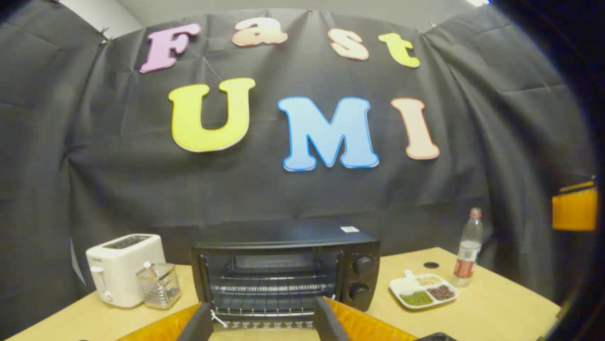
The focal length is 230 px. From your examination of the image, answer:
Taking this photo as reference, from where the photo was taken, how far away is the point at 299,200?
81.2cm

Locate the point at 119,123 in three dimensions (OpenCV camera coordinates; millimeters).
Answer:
(-770, -273, 738)

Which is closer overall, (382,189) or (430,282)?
(430,282)

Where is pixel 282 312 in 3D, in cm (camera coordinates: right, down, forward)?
(-2.7, 33.7, 39.3)

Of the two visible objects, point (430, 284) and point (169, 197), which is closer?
point (430, 284)

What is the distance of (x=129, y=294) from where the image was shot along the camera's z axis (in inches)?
14.12

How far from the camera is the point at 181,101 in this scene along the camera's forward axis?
31.69 inches

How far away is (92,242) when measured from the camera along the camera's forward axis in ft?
1.983

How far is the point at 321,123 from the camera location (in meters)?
0.878

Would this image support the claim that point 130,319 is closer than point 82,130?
Yes

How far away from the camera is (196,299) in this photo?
464 millimetres

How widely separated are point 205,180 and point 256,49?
72.0 cm

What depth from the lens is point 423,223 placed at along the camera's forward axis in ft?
2.755

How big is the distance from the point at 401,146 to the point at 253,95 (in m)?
0.647

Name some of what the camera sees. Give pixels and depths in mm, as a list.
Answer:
- oven [286, 274]: 577 mm

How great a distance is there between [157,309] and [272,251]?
38.0 cm

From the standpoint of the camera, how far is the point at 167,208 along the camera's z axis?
0.727 meters

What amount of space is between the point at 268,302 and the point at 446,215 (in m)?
0.848
